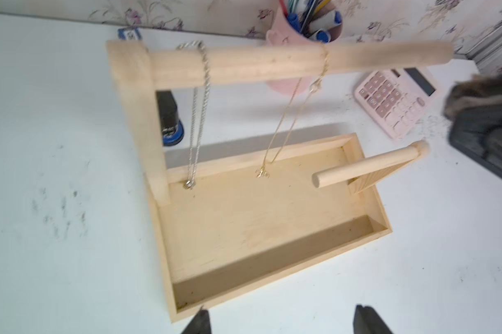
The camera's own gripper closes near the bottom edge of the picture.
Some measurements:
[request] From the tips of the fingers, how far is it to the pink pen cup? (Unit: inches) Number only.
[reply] 13.5
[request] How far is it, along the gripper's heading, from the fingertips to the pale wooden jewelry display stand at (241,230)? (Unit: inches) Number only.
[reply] 8.8
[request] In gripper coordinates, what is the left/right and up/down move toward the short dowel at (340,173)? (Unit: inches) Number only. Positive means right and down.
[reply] (2.0, 1.5)
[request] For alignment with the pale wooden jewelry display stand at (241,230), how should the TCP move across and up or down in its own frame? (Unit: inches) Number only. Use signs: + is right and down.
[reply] (-2.3, 5.7)
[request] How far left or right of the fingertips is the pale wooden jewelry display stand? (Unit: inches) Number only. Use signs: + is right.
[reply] -2.3
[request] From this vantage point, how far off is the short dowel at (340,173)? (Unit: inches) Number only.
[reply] 10.4
